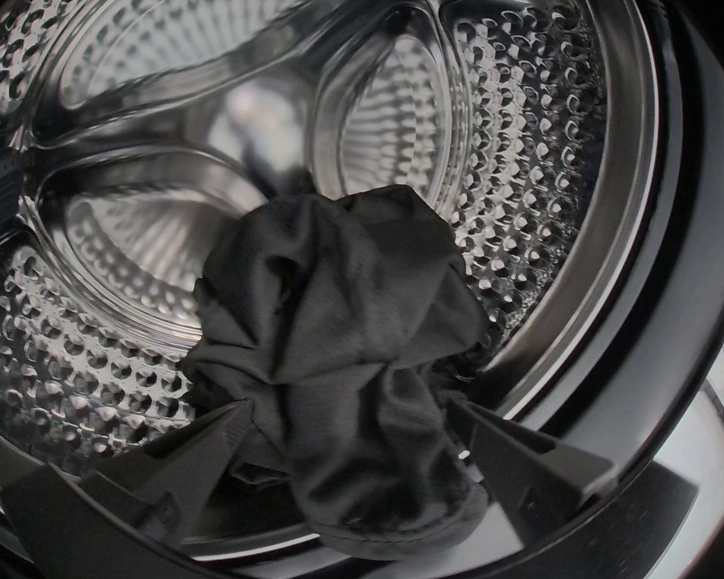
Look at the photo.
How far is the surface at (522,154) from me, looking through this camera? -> 19.0 centimeters
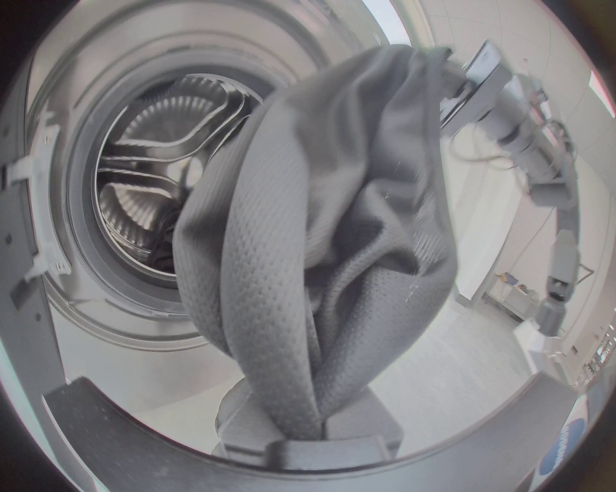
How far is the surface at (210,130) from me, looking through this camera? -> 31.9 centimeters
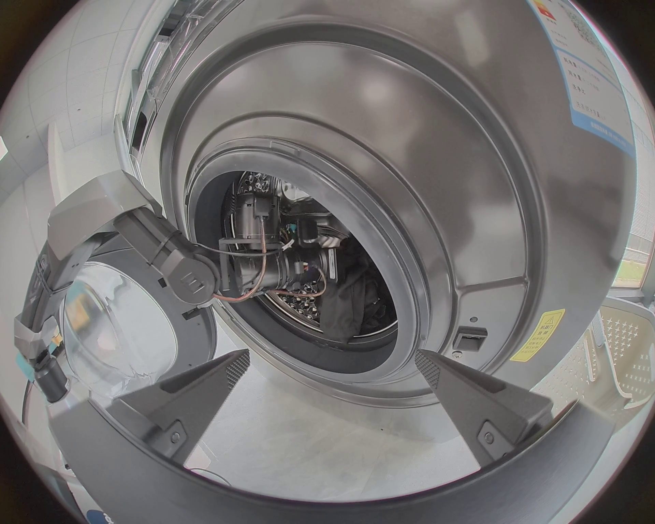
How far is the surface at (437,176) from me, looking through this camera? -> 6.5 centimeters
